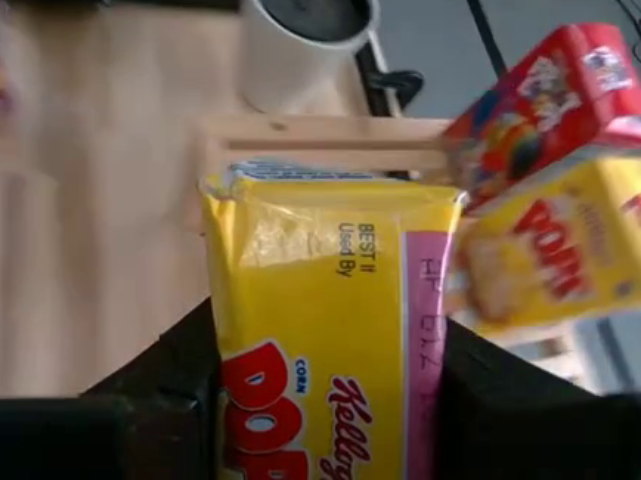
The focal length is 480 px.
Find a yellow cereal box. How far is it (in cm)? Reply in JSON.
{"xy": [328, 241], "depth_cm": 6.7}
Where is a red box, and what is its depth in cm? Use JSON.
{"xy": [567, 110], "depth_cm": 27.0}
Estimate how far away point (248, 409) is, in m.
0.07
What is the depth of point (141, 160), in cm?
49.1
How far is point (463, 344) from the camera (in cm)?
7.2
